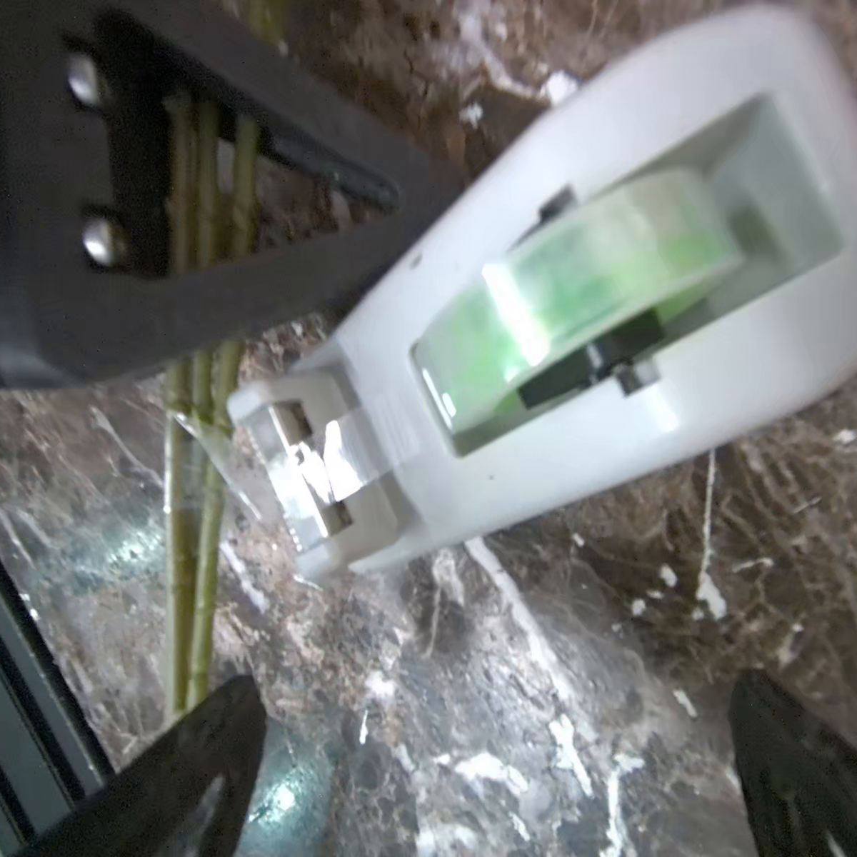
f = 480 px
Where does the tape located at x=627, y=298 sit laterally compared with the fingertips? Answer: 16 millimeters to the right, more or less.
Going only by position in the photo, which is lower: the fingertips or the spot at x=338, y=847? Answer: The spot at x=338, y=847 is lower in the photo.
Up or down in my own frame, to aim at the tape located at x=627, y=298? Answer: The gripper should go up.
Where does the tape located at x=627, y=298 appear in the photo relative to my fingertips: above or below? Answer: In the photo, the tape located at x=627, y=298 is above the fingertips.
